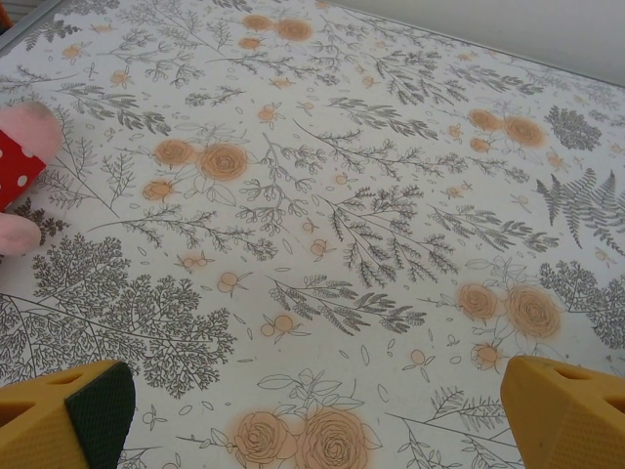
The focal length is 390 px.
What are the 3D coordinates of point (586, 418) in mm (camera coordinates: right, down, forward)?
(48, 32, 66)

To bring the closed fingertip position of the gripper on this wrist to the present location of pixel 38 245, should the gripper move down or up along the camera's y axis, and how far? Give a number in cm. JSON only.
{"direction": "up", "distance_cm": 2.8}

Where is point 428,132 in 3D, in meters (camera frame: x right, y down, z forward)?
(0.113, -0.096, 0.361)

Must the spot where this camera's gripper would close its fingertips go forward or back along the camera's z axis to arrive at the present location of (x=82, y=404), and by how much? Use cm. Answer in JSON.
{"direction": "back", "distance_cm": 1.8}

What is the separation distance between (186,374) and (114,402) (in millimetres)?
151

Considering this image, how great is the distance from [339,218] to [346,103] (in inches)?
5.26

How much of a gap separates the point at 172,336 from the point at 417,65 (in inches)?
14.30

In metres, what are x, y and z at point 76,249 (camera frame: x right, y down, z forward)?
(-0.157, 0.010, 0.259)

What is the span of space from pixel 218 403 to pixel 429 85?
1.168 feet

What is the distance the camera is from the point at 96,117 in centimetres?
32.1

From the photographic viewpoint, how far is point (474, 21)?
485mm

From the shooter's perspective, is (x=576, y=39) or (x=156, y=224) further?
(x=576, y=39)

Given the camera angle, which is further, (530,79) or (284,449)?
(530,79)

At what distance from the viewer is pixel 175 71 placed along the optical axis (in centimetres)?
36.1

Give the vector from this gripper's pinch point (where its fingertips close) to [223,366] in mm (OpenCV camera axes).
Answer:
(-54, 45, 139)

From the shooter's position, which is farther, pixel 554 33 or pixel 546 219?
pixel 554 33

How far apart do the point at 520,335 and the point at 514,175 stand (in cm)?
15.3

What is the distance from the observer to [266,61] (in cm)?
38.6

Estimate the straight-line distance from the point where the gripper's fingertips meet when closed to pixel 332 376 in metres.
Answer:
0.154

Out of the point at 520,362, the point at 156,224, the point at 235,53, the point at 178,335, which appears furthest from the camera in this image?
the point at 235,53

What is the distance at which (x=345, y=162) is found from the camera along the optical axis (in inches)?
12.94

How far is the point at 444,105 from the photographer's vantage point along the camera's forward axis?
385 millimetres

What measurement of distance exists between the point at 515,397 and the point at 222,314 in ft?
0.630

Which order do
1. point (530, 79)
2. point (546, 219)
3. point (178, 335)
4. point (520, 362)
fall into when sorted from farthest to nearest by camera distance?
point (530, 79), point (546, 219), point (178, 335), point (520, 362)

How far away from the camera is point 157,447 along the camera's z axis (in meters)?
0.207

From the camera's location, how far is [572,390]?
0.071 metres

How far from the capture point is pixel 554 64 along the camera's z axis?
45.0cm
